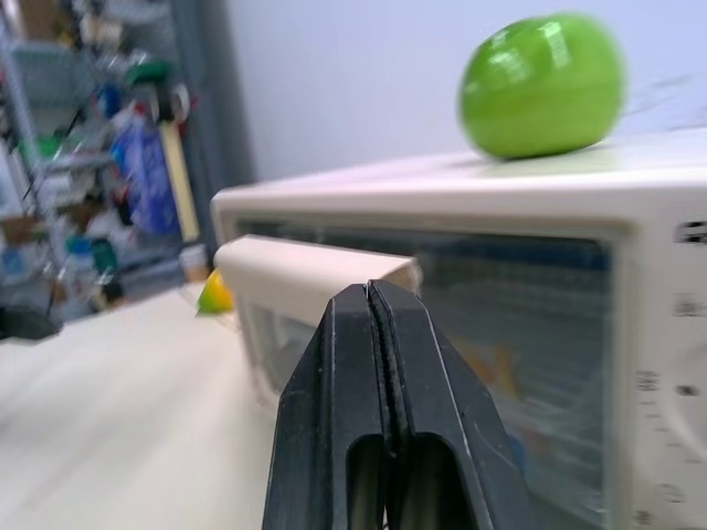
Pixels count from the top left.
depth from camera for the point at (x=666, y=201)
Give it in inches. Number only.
4.7

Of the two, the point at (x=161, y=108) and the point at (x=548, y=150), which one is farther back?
point at (x=161, y=108)

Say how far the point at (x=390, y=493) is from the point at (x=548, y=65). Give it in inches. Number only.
8.4

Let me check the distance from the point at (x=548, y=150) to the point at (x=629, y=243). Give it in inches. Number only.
4.6

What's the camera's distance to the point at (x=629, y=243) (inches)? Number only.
5.2

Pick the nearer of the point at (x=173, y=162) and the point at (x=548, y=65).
point at (x=548, y=65)

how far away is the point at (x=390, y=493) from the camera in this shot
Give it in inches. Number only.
2.4

